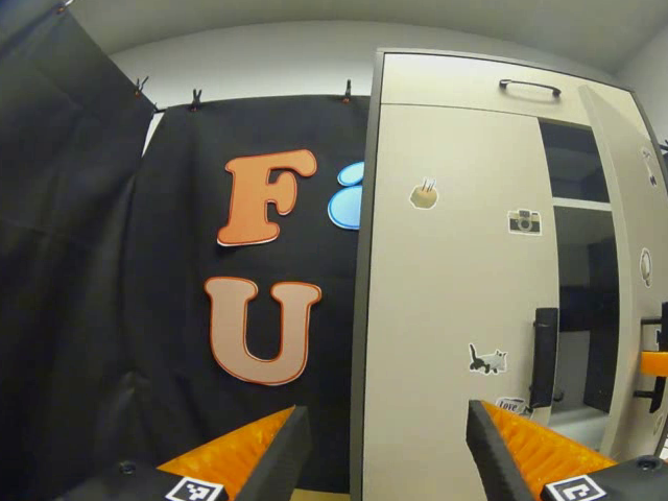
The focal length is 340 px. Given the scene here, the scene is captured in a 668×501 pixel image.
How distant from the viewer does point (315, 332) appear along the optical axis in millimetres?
832

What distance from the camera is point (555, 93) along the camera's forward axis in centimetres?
44.4

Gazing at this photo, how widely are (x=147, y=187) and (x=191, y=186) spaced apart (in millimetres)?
143

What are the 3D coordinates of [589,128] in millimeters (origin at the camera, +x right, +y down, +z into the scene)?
(442, -255, 428)

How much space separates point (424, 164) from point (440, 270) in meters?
0.173

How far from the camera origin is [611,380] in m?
0.467

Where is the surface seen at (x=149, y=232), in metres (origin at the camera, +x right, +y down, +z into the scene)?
(-0.533, -0.061, 0.857)

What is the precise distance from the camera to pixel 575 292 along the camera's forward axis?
2.003ft

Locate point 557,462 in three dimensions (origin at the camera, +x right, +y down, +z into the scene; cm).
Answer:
(6.8, 7.9, 6.8)

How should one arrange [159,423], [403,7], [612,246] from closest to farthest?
[612,246] < [159,423] < [403,7]

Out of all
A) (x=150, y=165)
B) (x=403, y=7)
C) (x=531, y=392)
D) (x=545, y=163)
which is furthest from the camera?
(x=403, y=7)

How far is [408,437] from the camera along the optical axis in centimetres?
35.7

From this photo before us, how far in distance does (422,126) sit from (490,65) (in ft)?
0.782

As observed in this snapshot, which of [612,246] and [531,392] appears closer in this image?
[531,392]

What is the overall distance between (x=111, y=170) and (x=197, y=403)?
0.791 meters

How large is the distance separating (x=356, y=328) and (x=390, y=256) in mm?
111

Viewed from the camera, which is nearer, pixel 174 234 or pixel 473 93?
pixel 473 93

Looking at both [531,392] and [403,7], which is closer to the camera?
[531,392]

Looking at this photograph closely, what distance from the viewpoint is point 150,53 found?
1.875 meters

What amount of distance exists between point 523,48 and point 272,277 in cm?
250.0

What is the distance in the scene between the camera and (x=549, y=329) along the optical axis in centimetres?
32.4

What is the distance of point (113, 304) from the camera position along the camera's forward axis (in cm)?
73.6

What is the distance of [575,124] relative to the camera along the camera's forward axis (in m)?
0.429
